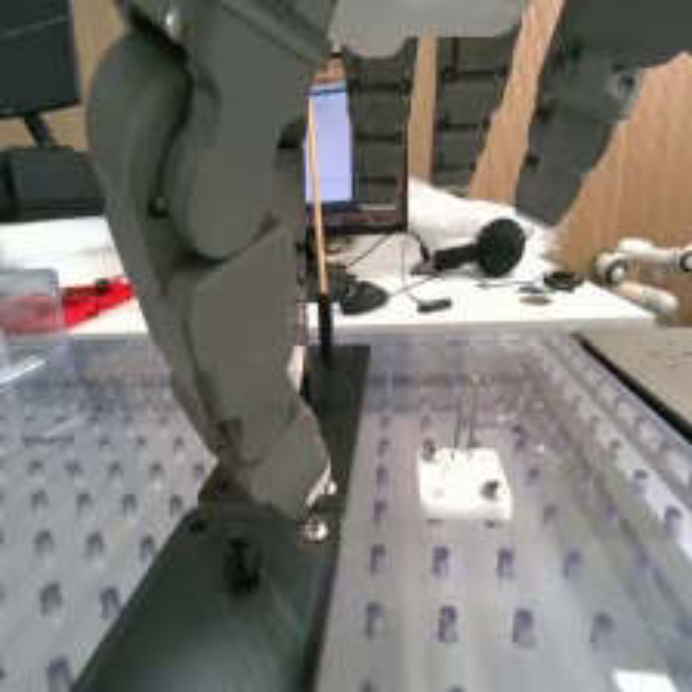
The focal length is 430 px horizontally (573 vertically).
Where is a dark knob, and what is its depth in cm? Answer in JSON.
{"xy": [242, 563], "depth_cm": 14.5}
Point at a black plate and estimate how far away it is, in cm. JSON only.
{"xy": [233, 603], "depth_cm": 14.0}
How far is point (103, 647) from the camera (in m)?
0.128
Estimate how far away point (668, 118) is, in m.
2.250
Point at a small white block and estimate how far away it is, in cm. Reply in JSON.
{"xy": [461, 483], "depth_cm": 18.9}
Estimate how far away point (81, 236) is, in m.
1.180
